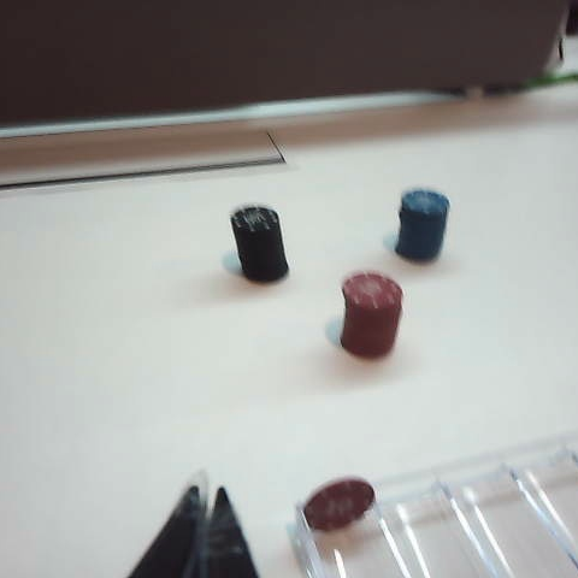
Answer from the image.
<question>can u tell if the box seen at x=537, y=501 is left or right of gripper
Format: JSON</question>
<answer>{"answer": "right"}</answer>
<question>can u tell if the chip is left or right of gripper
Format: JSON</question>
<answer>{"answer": "right"}</answer>
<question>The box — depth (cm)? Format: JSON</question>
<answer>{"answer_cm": 30.2}</answer>
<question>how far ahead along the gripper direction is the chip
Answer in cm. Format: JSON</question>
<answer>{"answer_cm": 12.4}</answer>
